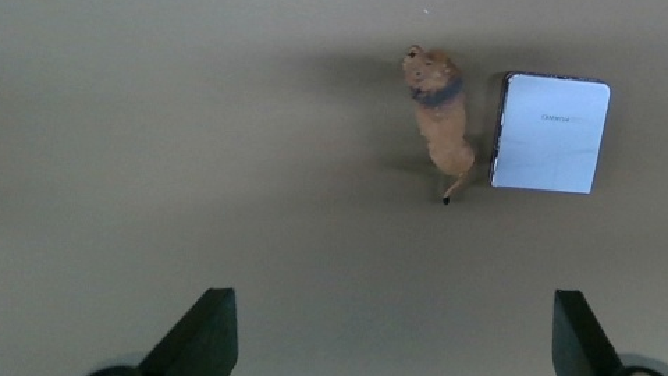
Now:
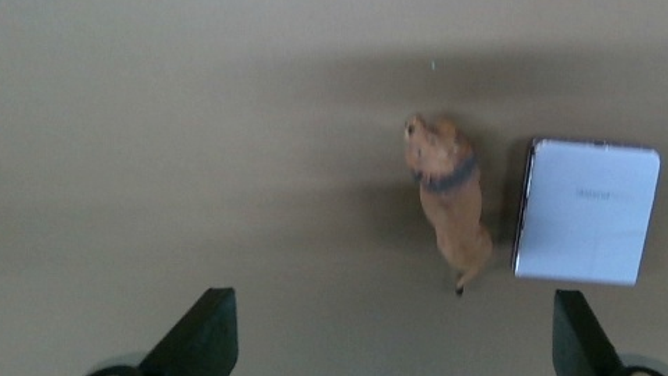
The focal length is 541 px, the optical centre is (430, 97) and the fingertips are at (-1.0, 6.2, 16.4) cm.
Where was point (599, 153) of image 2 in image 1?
[560, 84]
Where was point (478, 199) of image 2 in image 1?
[463, 117]
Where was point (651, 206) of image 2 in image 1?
[603, 128]
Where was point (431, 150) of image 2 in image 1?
[428, 69]
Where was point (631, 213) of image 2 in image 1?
[586, 134]
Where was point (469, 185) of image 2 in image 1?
[456, 105]
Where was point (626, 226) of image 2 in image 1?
[583, 145]
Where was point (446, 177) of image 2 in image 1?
[440, 90]
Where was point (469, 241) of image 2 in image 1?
[456, 151]
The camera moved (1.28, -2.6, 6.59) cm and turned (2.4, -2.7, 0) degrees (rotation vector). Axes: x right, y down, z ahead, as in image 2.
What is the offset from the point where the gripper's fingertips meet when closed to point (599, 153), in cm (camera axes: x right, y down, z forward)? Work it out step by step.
Same point in image 1: (560, 84)
Lens distortion: small
Without the rotation = (560, 84) rotated by (-2.4, 2.7, 0) degrees = (587, 107)
Parallax in y = 107 - 153 = -46 px
Pixels from centre = 107 - 97 = 10 px
Depth = (focal length * move down - pixels from centre * move ahead) / parallax = (541 * (-2.6) - 10 * 6.59) / (-46) = (-1406.6 - 65.9) / (-46) = -1472.5 / (-46) = 32.0 cm
Right of the camera = (x - centre x) * depth / focal length = (599 - 430) * 32.0 / 541 = 10.0 cm
Down from the camera = (y - centre y) * depth / focal length = (153 - 97) * 32.0 / 541 = 3.3 cm
Offset = (right, down, depth) - fingertips = (10.0, 3.3, 32.0) - (-1.0, 6.2, 16.4) = (11.0, -2.9, 15.6) cm
Between the fingers? no
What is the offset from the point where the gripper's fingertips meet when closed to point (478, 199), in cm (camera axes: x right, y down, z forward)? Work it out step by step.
Same point in image 1: (463, 117)
Lens distortion: small
Without the rotation = (463, 117) rotated by (-2.4, 2.7, 0) degrees = (489, 140)
Parallax in y = 140 - 199 = -59 px
Pixels from centre = 140 - 97 = 43 px
Depth = (focal length * move down - pixels from centre * move ahead) / parallax = (541 * (-2.6) - 43 * 6.59) / (-59) = (-1406.6 - 283.37) / (-59) = -1689.97 / (-59) = 28.6 cm
Right of the camera = (x - centre x) * depth / focal length = (478 - 430) * 28.6 / 541 = 2.5 cm
Down from the camera = (y - centre y) * depth / focal length = (199 - 97) * 28.6 / 541 = 5.4 cm
Offset = (right, down, depth) - fingertips = (2.5, 5.4, 28.6) - (-1.0, 6.2, 16.4) = (3.5, -0.8, 12.2) cm
Between the fingers? no
